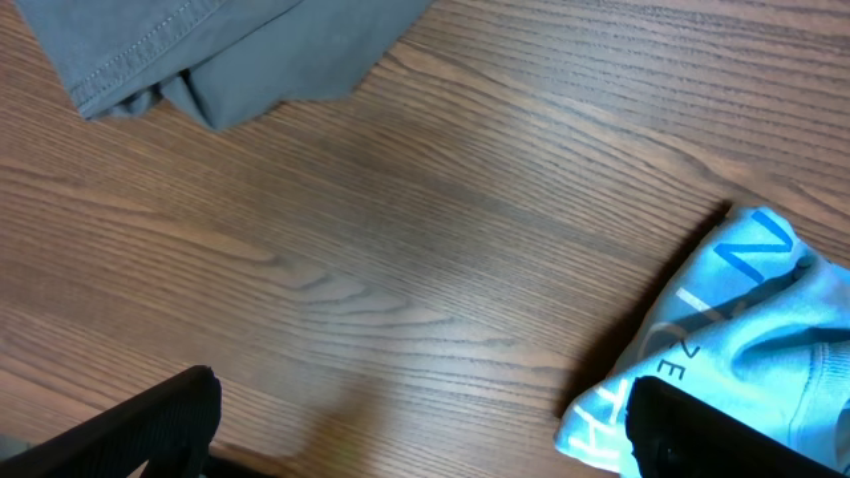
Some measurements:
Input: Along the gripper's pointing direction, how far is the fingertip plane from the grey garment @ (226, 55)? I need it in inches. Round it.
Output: 6
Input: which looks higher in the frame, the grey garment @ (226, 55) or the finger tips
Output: The grey garment @ (226, 55)
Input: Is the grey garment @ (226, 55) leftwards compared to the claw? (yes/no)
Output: Yes
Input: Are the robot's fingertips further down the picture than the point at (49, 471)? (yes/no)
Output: No
